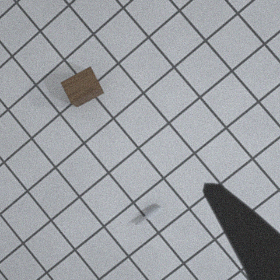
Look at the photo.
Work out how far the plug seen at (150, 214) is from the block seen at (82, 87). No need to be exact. approx. 18 cm
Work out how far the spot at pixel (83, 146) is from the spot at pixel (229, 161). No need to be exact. approx. 19 cm
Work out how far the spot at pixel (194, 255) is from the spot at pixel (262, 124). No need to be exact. approx. 19 cm
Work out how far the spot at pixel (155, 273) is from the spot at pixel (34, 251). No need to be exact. approx. 17 cm
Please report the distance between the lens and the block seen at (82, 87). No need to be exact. approx. 24 cm
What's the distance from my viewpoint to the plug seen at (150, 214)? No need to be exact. approx. 28 cm
